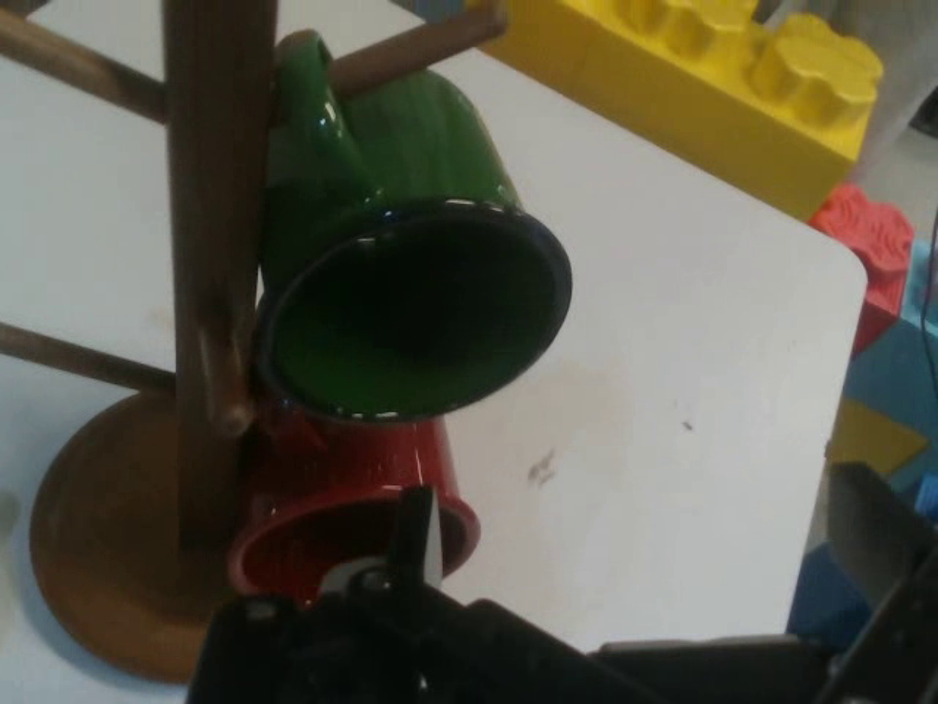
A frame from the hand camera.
Is a gripper opening of 30 mm too small to fit around the green mug at pixel (418, 292)?
A) Yes
B) No
A
Which 3D move takes the brown wooden mug tree at pixel (135, 509) to the green mug at pixel (418, 292), stated as camera left/right, up/down and forward/back distances?
A) left by 132 mm, down by 90 mm, back by 109 mm
B) right by 132 mm, up by 90 mm, back by 109 mm
C) right by 132 mm, down by 90 mm, back by 109 mm
D) left by 132 mm, up by 90 mm, back by 109 mm
B
Horizontally speaking, does the red mug at pixel (324, 480) need to move left or right to be in the middle of the image?
A) left
B) right
B
